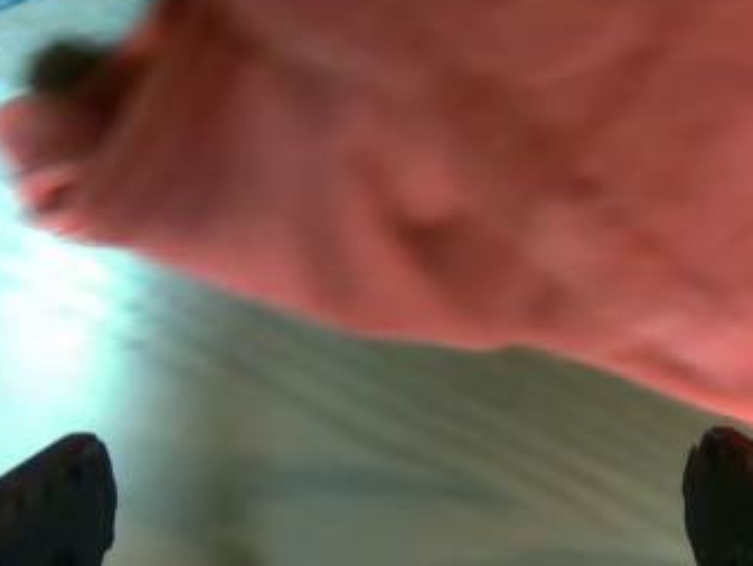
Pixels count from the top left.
Operator: what in-plane offset gets the end effector aligned with the red cloth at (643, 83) in the wrist cam view
Give it in millimetres. Reply in plain English.
Robot: Go 53 millimeters right and 22 millimeters up.
Operator: Give me the range from the camera to the red cloth. Give it in millimetres. Reply in plain English.
Robot: 165 millimeters, roughly.
